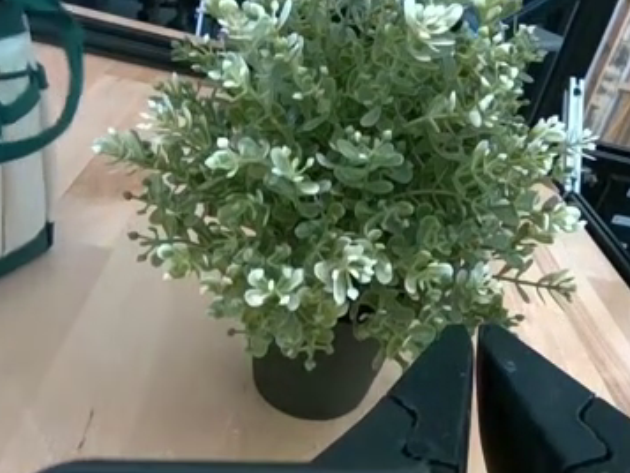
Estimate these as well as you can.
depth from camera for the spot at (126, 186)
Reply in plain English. The depth is 0.464 m.
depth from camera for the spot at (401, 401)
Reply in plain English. The depth is 0.071 m.
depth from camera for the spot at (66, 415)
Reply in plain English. The depth is 0.280 m.
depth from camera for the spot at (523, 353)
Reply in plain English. The depth is 0.085 m.
